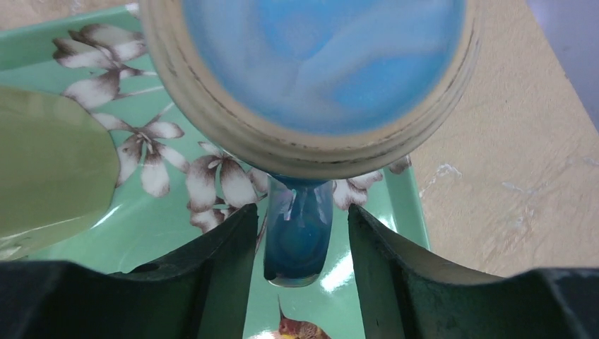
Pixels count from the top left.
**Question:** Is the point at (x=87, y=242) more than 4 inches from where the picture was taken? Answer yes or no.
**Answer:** Yes.

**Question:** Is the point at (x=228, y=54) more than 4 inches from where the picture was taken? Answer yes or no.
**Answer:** No.

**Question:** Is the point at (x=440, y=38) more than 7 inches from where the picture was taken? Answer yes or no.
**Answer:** No.

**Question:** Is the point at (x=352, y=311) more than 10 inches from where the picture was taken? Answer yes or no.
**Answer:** No.

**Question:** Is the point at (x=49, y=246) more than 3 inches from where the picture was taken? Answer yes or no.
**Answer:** Yes.

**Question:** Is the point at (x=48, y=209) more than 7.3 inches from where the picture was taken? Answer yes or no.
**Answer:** No.

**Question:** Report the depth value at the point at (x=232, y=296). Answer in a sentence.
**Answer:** The point at (x=232, y=296) has a depth from the camera of 3.8 inches.

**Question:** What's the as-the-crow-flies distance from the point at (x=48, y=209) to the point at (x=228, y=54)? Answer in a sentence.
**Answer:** The straight-line distance between the point at (x=48, y=209) and the point at (x=228, y=54) is 4.4 inches.

